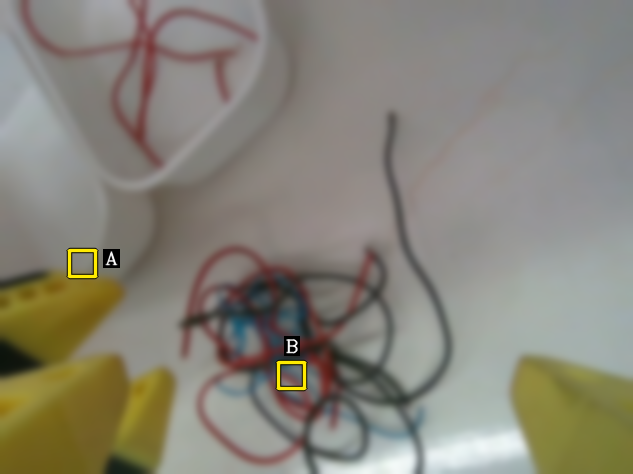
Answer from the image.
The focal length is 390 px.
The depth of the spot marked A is thirty-seven centimetres.
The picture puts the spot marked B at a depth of twenty-nine centimetres.
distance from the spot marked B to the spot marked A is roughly twenty-three centimetres
